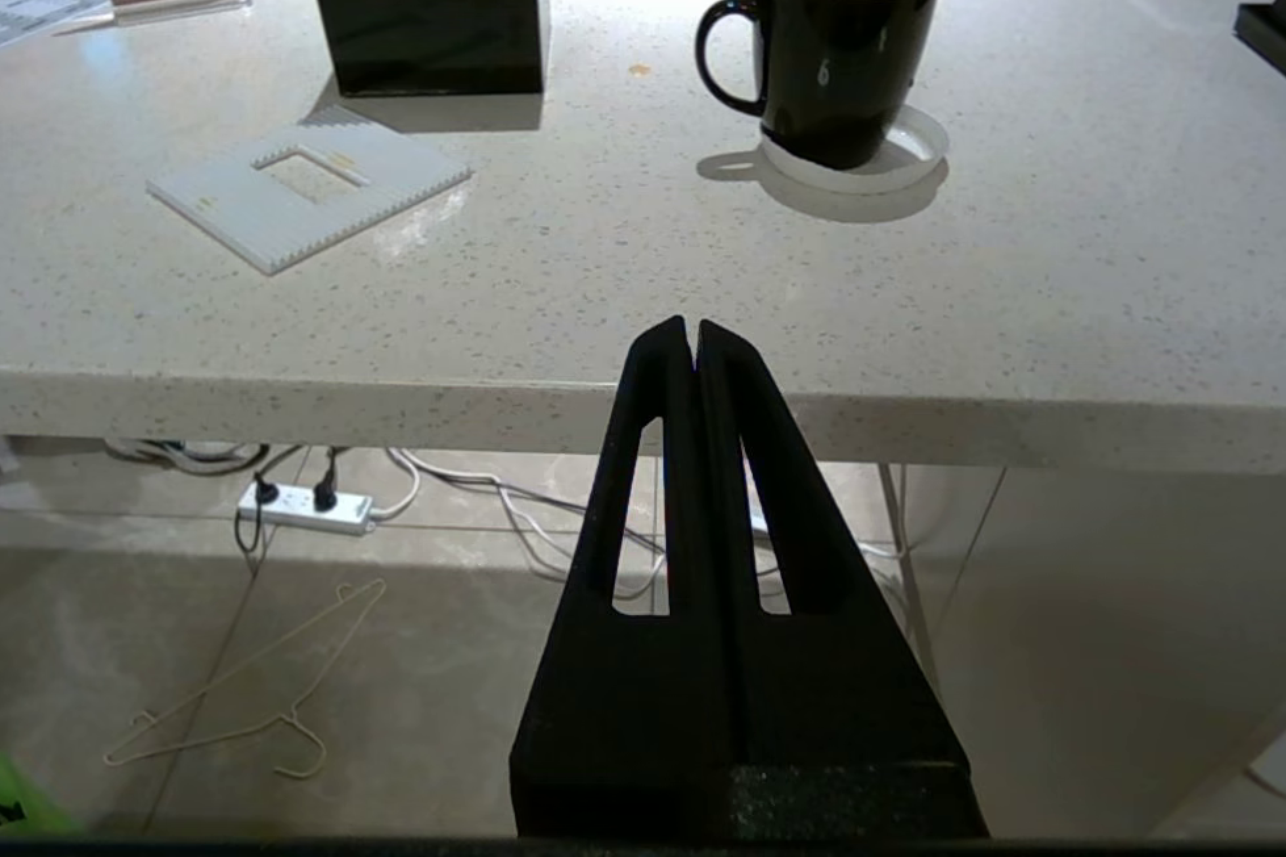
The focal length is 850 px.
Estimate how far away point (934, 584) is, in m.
1.100
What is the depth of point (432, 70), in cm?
54.5
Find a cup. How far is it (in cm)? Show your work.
Position in the image: (836, 11)
Opposite edges: (712, 6), (913, 73)
Size in the image = √((913 - 712)² + (73 - 6)²) = 212 px
Actual size ≈ 11.0 cm
Distance from the camera = focal length · actual size / size in the image = 850 · 11.0 / 212 = 44.1 cm
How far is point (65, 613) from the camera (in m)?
1.283
